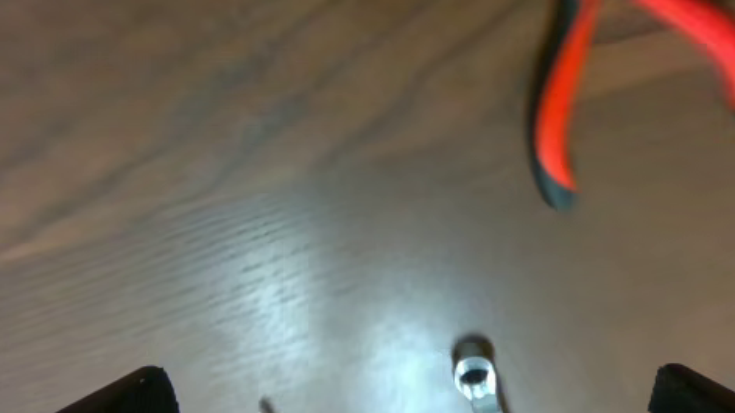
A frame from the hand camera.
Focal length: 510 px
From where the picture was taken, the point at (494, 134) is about 0.188 meters away.
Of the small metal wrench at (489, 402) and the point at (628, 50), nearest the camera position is the point at (628, 50).
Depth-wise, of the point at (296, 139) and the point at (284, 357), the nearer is the point at (296, 139).
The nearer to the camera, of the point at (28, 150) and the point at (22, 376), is the point at (28, 150).
